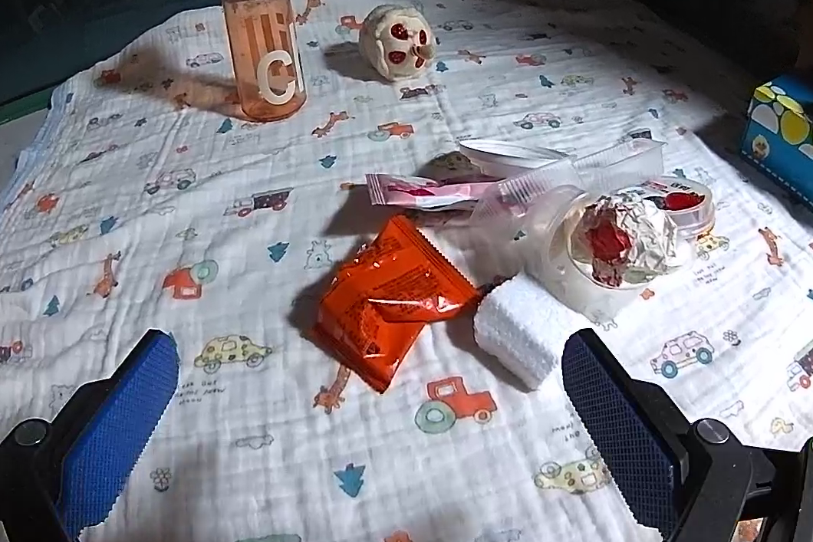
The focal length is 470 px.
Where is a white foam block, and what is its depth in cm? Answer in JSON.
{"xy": [517, 339], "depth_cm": 25.1}
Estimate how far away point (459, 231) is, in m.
0.35
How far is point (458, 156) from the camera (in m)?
0.42
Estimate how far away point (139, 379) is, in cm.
9.0
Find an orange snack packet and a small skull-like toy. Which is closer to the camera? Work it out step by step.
Orange snack packet: pixel (394, 293), depth ≈ 27.7 cm
Small skull-like toy: pixel (398, 44), depth ≈ 50.0 cm
Comparison: 27.7 < 50.0
Closer to the camera: orange snack packet
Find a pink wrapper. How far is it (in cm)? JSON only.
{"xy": [429, 190], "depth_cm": 32.5}
